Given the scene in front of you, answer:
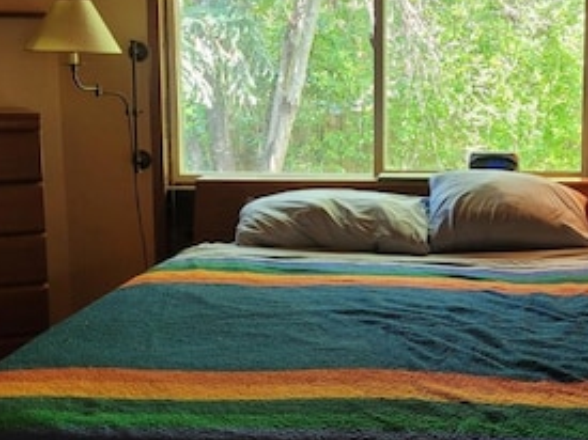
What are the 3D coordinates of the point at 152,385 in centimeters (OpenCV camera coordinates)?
(-27, 32, 179)

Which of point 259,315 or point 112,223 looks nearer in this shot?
point 259,315

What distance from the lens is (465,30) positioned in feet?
11.6

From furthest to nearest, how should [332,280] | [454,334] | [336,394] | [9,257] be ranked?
[9,257] → [332,280] → [454,334] → [336,394]

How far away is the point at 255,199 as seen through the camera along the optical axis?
3472 mm

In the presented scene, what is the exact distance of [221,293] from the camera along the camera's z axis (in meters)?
2.47

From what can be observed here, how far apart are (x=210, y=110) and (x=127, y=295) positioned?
142 centimetres

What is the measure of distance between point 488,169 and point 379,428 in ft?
6.40

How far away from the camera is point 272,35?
3644 millimetres

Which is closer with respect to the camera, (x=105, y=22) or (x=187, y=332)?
(x=187, y=332)

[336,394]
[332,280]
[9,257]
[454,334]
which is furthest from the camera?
[9,257]

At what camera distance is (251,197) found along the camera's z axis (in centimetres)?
356

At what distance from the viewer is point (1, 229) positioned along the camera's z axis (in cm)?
333

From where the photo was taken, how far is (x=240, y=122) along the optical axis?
146 inches

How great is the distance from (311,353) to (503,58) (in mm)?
1998

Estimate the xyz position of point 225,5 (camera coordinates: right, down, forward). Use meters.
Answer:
(-0.27, -0.86, 3.67)

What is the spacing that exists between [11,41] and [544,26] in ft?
6.87

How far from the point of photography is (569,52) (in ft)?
11.4

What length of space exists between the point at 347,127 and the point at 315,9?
48 centimetres

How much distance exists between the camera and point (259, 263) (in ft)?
9.22

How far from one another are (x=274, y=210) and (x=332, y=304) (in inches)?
35.0

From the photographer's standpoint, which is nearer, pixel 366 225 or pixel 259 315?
pixel 259 315

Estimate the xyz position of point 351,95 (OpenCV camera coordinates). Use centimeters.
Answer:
(24, -50, 363)
